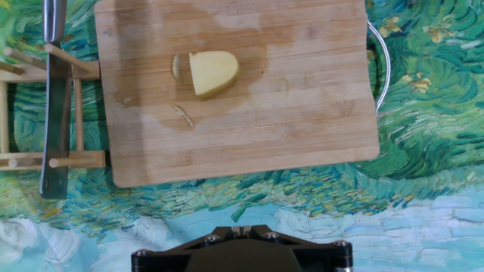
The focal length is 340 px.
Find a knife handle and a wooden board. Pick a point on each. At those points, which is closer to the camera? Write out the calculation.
Knife handle: pixel (51, 36), depth ≈ 34.7 cm
Wooden board: pixel (291, 120), depth ≈ 42.5 cm
Comparison: 34.7 < 42.5
Closer to the camera: knife handle
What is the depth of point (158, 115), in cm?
42.4
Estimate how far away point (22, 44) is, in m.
0.436
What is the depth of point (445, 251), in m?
0.442
